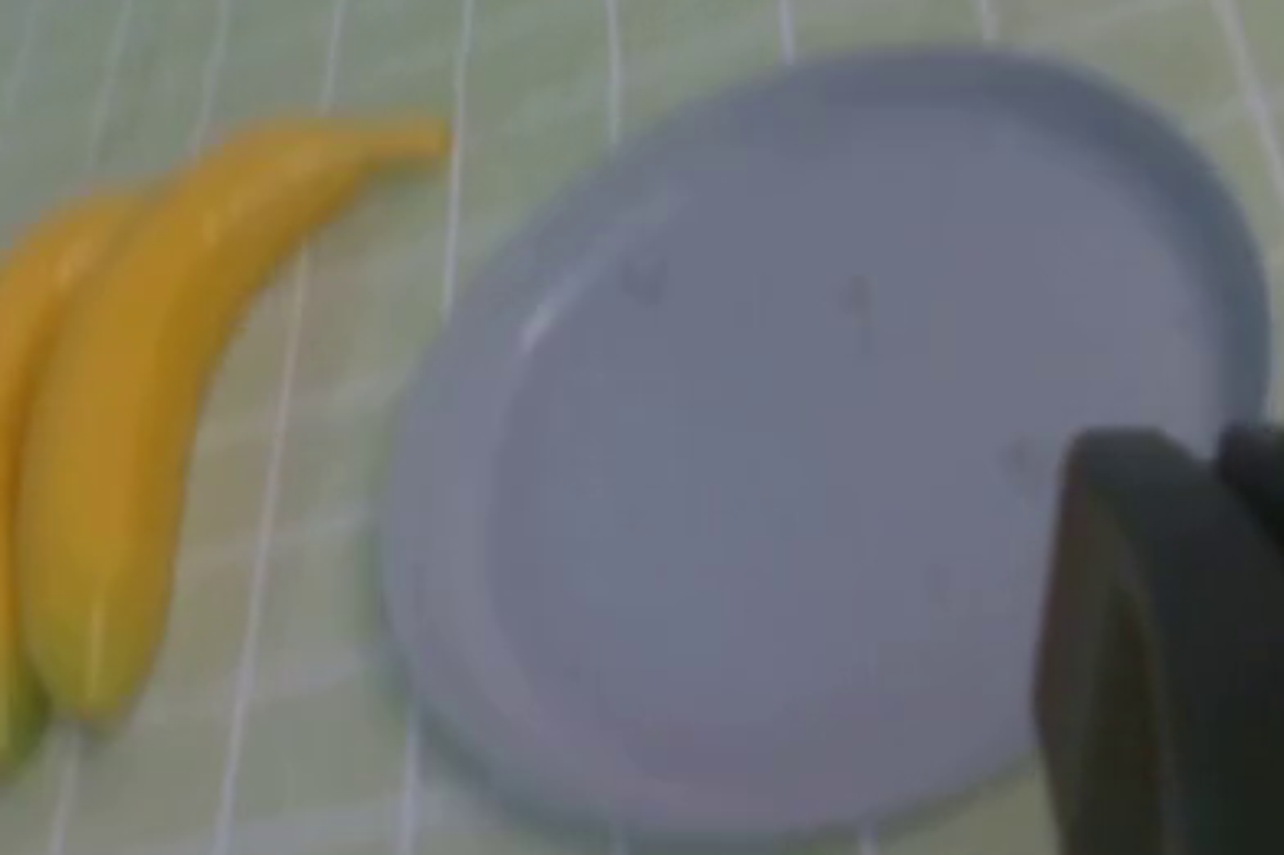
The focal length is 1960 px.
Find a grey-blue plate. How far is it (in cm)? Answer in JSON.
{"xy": [820, 434], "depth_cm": 41.4}
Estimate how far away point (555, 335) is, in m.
0.475
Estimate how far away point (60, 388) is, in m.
0.498
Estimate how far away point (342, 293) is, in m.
0.525
